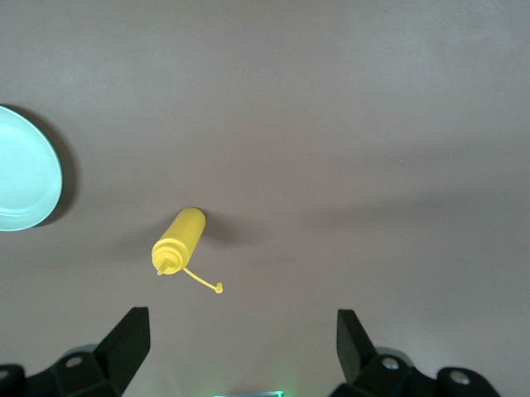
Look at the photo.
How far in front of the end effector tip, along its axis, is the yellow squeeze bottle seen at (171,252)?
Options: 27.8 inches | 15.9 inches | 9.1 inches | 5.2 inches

9.1 inches

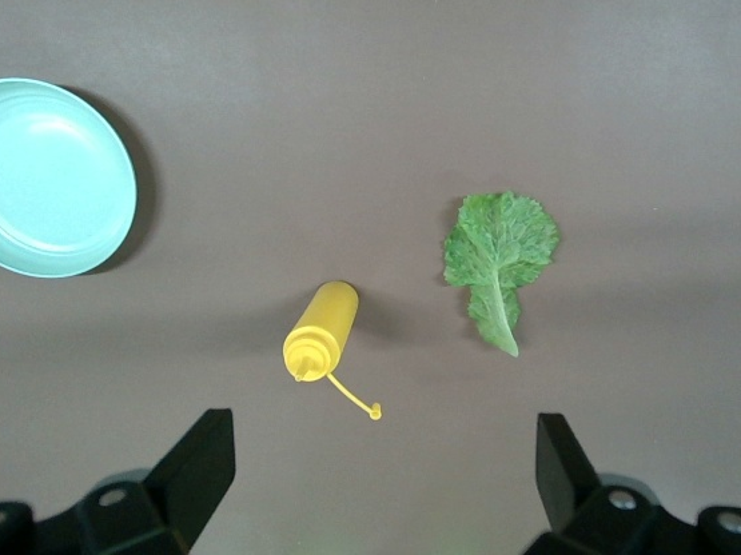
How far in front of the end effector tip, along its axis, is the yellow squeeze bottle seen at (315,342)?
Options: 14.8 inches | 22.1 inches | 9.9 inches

9.9 inches

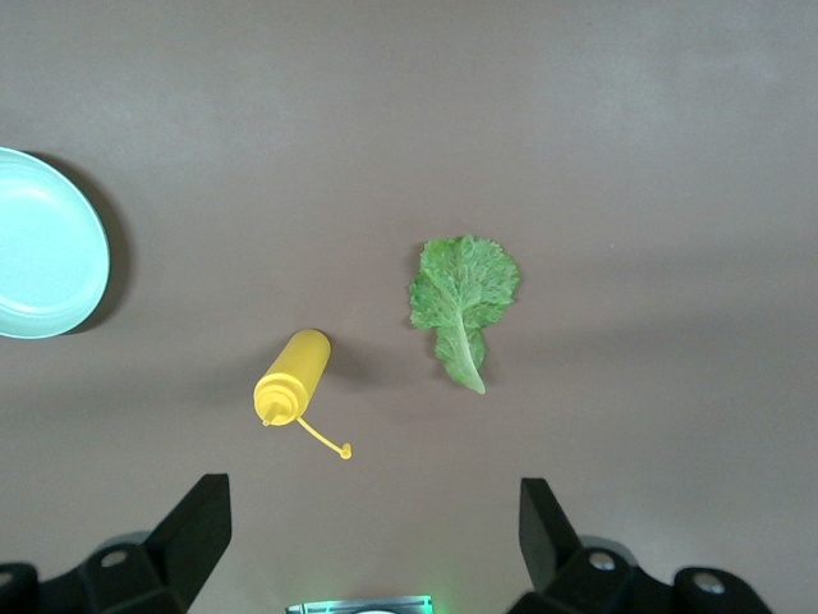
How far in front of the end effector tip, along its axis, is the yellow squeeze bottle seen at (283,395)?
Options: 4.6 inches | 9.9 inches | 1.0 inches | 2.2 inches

9.9 inches

